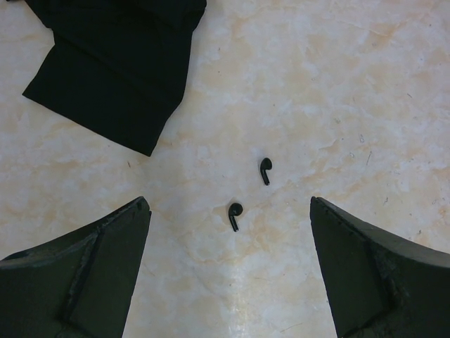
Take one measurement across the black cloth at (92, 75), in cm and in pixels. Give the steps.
Physical size: about 18.5 cm
Edges: (37, 74), (185, 78)
Size in pixels = sqrt((185 - 37)^2 + (78 - 74)^2) = 148 px
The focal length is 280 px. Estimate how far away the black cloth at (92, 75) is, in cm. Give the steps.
Distance from the camera = focal length * physical size / size in pixels = 280 * 18.5 / 148 = 35.0 cm
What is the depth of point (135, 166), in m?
0.331
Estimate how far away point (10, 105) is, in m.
0.338
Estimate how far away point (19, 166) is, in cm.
32.7
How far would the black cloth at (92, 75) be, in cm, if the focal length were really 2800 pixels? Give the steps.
Distance from the camera = focal length * physical size / size in pixels = 2800 * 18.5 / 148 = 350.0 cm
